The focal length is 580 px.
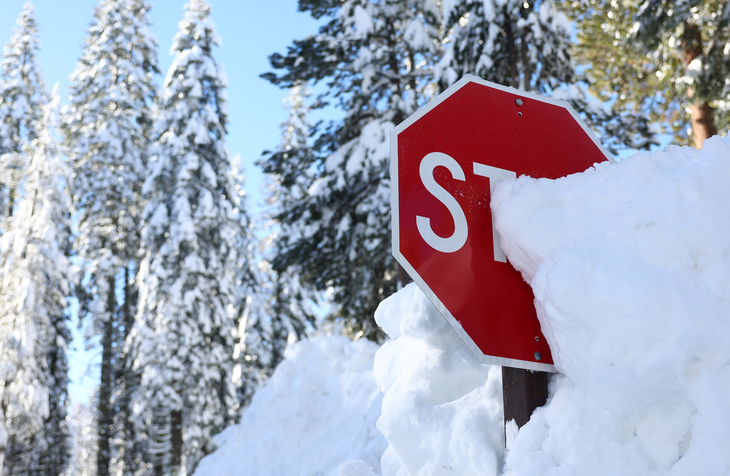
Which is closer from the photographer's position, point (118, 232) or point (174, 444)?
point (174, 444)

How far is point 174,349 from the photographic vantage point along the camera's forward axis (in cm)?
1889

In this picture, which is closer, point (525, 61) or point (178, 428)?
point (525, 61)

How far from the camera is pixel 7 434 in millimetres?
18300

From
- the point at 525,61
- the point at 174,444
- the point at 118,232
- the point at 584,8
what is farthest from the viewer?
the point at 118,232

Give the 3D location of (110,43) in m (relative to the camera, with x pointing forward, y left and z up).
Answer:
(24.43, 10.40, 7.93)

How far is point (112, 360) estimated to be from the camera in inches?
838

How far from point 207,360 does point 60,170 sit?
8.42 meters

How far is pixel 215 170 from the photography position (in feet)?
69.5

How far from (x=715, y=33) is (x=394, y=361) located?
410 inches

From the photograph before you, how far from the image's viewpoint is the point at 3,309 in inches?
764

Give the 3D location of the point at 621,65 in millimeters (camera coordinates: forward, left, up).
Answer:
(15091, -6641, 4457)

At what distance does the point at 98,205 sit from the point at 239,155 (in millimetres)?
9847

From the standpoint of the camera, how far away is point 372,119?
1193cm

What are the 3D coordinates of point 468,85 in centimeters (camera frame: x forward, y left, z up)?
(255, -45, 66)

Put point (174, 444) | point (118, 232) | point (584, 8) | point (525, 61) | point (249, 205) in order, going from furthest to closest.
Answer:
1. point (249, 205)
2. point (118, 232)
3. point (174, 444)
4. point (584, 8)
5. point (525, 61)

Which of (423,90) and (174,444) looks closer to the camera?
(423,90)

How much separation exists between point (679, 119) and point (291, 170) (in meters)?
10.0

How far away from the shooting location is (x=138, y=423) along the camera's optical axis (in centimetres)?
2138

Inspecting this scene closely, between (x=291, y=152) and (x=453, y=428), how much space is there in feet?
36.0

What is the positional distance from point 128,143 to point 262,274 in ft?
24.0

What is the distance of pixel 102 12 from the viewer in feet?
82.9

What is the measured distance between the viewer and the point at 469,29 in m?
10.0
